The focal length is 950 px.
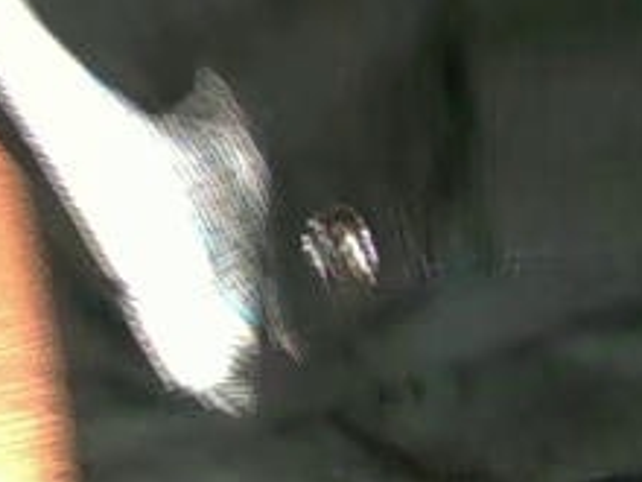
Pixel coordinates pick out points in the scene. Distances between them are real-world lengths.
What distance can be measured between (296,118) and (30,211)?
8.7cm

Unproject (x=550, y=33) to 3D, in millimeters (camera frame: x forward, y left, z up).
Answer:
(224, -49, 46)

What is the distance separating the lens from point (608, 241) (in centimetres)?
21.5

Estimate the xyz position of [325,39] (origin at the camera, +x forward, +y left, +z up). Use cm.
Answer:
(22.2, 0.0, 4.6)

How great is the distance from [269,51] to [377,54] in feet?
0.080

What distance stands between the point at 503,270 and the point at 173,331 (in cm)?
7.6

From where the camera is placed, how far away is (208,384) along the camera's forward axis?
23.0 centimetres

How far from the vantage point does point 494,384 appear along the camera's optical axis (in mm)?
233

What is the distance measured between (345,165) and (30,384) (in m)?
0.106

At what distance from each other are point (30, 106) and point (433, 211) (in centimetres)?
10.2

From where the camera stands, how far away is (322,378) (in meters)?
0.230

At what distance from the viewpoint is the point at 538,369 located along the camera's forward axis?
23.1 centimetres

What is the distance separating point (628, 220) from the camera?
0.706 ft

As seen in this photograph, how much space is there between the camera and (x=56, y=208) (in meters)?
0.239

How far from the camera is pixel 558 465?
0.762 ft

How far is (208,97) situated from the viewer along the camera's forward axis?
22.2cm

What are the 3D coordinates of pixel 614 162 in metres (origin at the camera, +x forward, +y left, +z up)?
(0.217, -0.061, 0.017)

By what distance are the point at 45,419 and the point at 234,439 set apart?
0.174 feet
